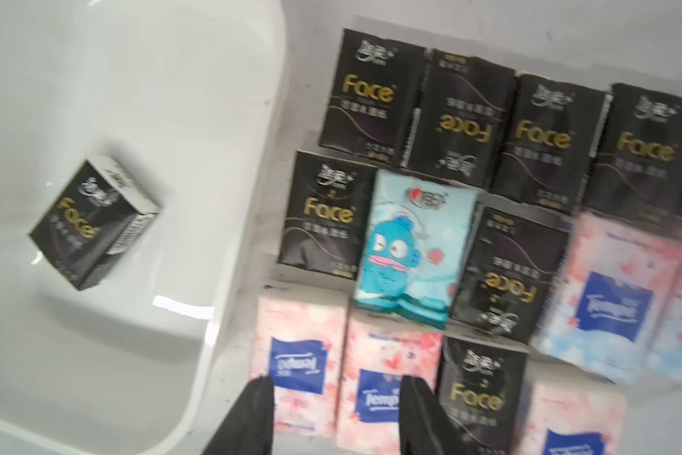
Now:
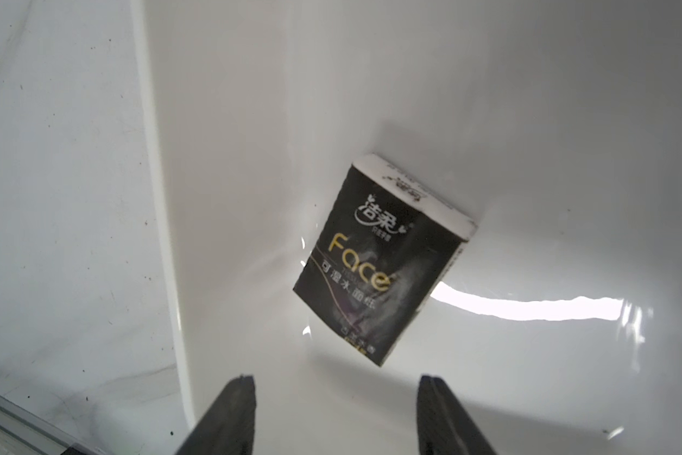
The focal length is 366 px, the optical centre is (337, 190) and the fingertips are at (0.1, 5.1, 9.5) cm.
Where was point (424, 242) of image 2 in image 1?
[119, 211]
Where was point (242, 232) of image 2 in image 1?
out of view
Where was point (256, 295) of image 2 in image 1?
out of view
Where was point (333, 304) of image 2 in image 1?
[54, 244]
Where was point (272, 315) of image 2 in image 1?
[8, 250]
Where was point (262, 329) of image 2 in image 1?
out of view
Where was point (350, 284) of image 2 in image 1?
[68, 231]
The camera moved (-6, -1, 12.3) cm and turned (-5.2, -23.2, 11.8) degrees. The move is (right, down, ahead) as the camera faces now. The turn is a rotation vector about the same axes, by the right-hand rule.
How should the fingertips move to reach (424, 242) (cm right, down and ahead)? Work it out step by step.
Same point in image 1: (119, 211)
Lens distortion: small
Without the rotation = (119, 211) rotated by (5.2, 23.2, -11.8) degrees = (292, 201)
Disparity in x = 292 - 424 = -132 px
Pixels from centre = 292 - 337 = -45 px
Depth = (focal length × move right - pixels from centre × move ahead) / disparity = (366 × (-6) - (-45) × 12.3) / (-132) = (-2196 - (-553.5)) / (-132) = -1642.5 / (-132) = 12.4 cm
Right of the camera ≈ 3.0 cm
Down from the camera ≈ 1.6 cm
From the fingertips = (right, down, depth) - fingertips = (3.0, 1.6, 12.4) - (0.1, 5.1, 9.5) = (2.9, -3.5, 2.9) cm
Between the fingers? no
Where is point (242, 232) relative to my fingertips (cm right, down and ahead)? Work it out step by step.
Same point in image 1: out of view, so can't triangulate
Depth ≈ 14.7 cm
Right of the camera = (x - centre x) × depth / focal length = (242 - 337) × 14.7 / 366 = -3.8 cm
Down from the camera = (y - centre y) × depth / focal length = (232 - 190) × 14.7 / 366 = 1.7 cm
From the fingertips = (right, down, depth) - fingertips = (-3.8, 1.7, 14.7) - (0.1, 5.1, 9.5) = (-3.9, -3.4, 5.2) cm
Between the fingers? no
